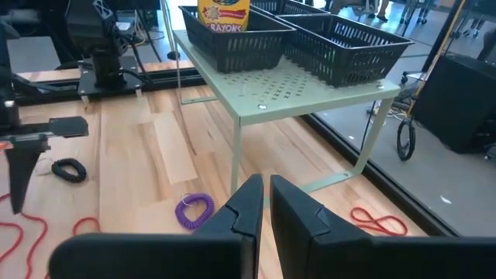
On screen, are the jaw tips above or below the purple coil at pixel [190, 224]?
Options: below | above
above
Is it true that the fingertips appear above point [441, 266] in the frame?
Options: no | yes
yes
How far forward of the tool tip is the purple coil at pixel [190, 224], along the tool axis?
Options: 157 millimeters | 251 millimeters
157 millimeters
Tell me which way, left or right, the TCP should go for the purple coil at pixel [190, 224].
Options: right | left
left
